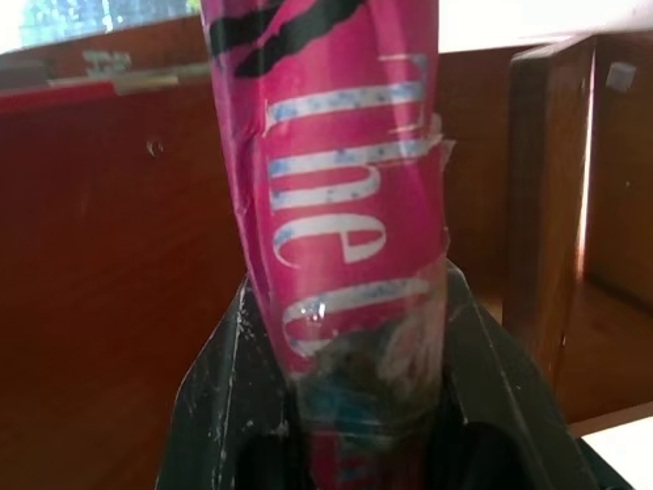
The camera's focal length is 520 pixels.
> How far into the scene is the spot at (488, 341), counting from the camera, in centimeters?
6.8 cm
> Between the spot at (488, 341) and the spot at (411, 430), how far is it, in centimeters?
1.5 cm
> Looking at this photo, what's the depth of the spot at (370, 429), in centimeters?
6.2 cm
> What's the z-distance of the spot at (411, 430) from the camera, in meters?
0.062 m
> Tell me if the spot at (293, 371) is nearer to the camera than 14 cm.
yes
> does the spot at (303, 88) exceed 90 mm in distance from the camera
no
